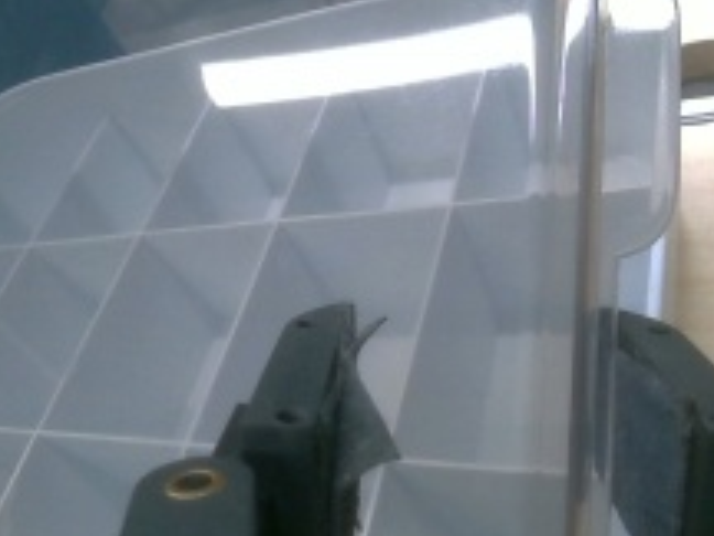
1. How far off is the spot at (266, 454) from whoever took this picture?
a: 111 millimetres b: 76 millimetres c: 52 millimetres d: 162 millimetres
b
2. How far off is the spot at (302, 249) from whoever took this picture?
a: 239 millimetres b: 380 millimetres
a
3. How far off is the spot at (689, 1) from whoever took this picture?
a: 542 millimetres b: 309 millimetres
b
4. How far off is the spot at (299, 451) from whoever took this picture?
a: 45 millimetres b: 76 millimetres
b
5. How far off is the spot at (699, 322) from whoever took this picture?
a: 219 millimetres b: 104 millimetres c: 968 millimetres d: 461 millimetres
a
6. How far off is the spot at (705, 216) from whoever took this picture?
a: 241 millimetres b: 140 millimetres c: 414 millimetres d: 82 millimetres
a
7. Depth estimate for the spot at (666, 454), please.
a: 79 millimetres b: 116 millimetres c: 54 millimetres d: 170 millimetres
a
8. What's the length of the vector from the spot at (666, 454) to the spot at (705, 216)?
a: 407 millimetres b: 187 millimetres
b
